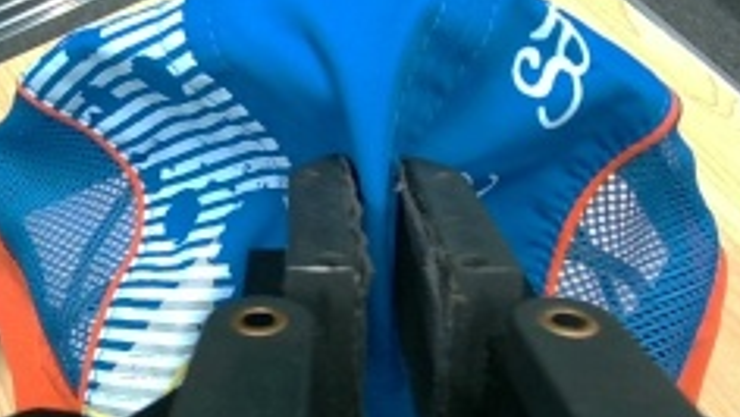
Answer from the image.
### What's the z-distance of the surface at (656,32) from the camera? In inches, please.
19.6 in

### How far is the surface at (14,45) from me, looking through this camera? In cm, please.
118.7 cm

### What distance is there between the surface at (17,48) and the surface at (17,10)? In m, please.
0.079 m

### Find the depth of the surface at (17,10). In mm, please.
1205 mm

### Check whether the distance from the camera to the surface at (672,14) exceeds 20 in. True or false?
true

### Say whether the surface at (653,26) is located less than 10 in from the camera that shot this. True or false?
false

